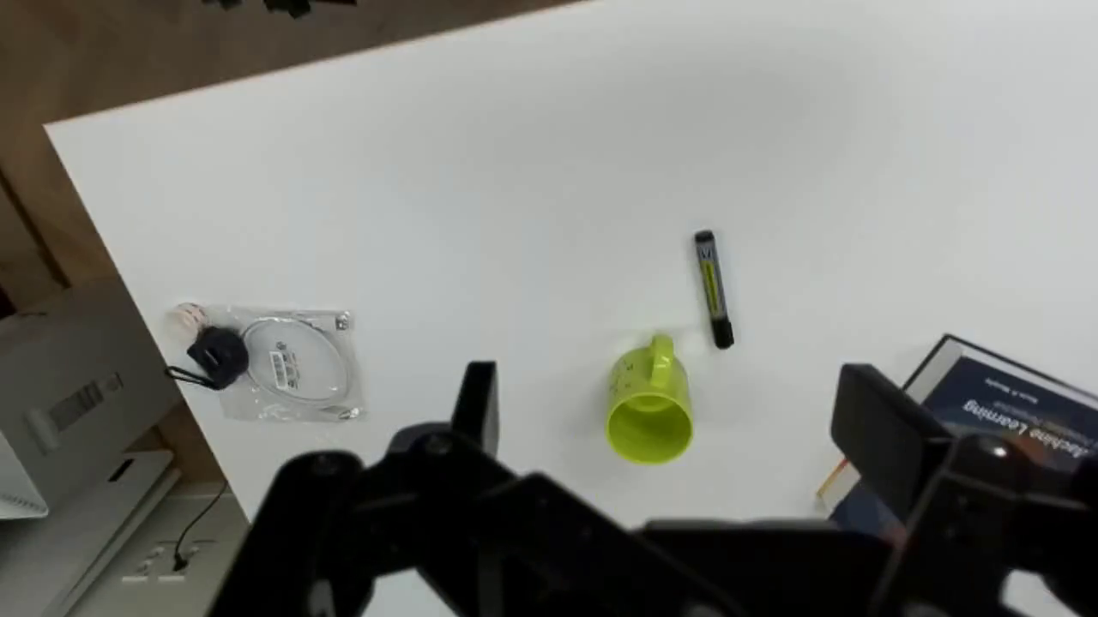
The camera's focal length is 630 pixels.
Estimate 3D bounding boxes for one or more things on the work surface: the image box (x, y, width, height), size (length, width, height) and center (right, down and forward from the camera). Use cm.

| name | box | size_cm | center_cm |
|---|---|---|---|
| black marker pen | [695, 230, 39, 120] | [12.4, 1.9, 1.9] | [16.5, -1.8, 62.9] |

